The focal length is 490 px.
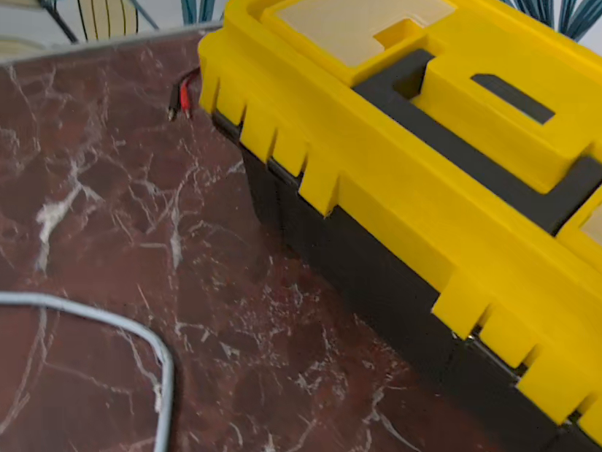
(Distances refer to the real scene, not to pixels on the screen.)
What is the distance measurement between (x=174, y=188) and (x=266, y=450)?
0.245 m

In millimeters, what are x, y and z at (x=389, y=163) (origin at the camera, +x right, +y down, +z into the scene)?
(45, -28, 243)

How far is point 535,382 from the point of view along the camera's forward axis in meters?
0.200

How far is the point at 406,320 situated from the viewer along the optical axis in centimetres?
31.5

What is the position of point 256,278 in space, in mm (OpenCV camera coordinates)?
(-33, 42, 412)

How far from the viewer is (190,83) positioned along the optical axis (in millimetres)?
573

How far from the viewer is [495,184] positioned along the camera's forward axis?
0.729ft

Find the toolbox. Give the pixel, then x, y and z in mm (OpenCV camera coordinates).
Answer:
(524, 226), at (97, 0, 201)

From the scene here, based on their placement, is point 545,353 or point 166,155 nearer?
point 545,353

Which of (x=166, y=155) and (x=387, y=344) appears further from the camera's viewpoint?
(x=166, y=155)

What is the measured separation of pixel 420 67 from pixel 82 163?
13.71 inches

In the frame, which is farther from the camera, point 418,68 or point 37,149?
point 37,149

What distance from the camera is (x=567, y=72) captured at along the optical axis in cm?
27.2

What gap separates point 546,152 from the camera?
0.771 ft

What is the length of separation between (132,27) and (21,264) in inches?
14.98

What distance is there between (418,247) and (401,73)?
0.095 meters

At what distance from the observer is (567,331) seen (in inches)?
7.48

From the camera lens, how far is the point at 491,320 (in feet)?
0.694
